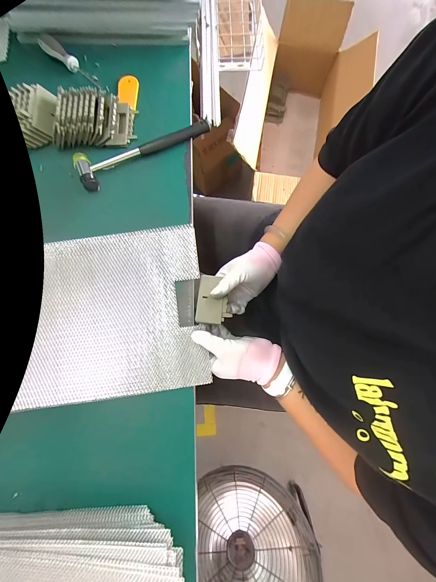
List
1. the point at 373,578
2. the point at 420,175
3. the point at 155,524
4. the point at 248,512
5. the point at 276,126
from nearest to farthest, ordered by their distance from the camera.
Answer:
the point at 420,175 → the point at 155,524 → the point at 248,512 → the point at 276,126 → the point at 373,578

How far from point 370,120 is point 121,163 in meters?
0.376

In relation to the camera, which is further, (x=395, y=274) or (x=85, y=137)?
(x=85, y=137)

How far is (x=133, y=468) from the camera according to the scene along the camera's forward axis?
0.363m

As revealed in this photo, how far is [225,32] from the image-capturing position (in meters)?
0.922

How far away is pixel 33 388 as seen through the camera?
0.357 metres

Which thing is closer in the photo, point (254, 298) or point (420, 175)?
point (420, 175)

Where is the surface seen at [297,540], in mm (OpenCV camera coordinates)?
(235, 739, 721)

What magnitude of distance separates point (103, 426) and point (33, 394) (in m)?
0.115

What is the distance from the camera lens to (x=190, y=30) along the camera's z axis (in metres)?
0.456

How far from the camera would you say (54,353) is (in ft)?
1.213

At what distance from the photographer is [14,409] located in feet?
1.147

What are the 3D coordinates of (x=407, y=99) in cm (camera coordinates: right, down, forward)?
(16.2, -16.3, 20.7)

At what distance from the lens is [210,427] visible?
1.050m

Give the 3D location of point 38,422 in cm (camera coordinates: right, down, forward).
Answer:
(-28.0, 20.6, 38.0)

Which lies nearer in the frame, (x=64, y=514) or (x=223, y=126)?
(x=64, y=514)

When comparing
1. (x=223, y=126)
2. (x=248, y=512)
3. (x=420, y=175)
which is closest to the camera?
(x=420, y=175)

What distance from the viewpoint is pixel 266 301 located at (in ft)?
1.523

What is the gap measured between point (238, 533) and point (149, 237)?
88.8 cm

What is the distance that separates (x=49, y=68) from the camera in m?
0.490

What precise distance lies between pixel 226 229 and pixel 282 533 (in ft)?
2.980

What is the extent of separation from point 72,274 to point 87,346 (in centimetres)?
11.6

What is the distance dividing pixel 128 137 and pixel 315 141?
99.0cm
